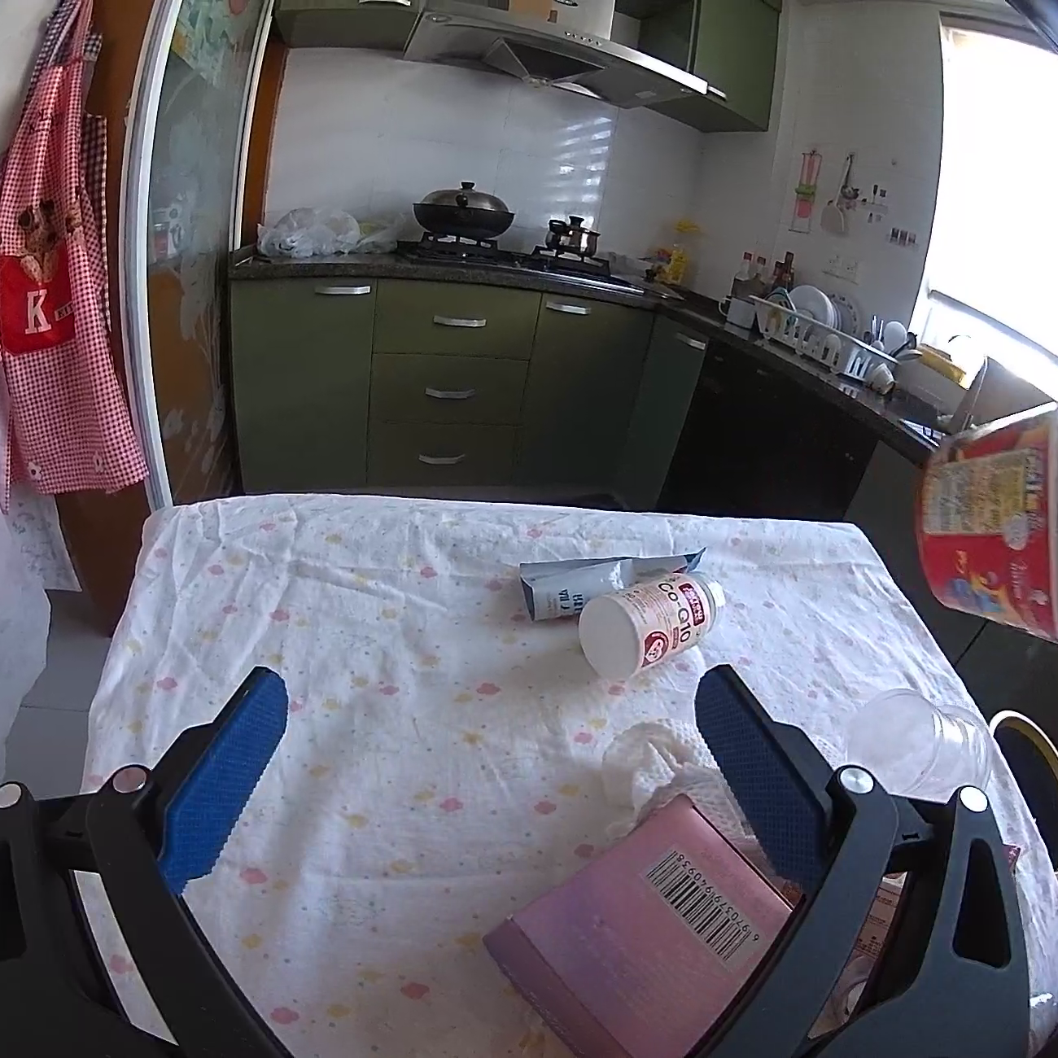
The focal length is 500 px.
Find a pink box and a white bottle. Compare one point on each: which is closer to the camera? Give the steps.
Pink box: pixel (635, 953), depth ~ 10.2 cm
White bottle: pixel (640, 626), depth ~ 23.7 cm
Comparison: 10.2 < 23.7
Closer to the camera: pink box
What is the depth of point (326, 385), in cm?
132.1
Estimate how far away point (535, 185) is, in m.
1.545
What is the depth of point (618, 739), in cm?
21.5
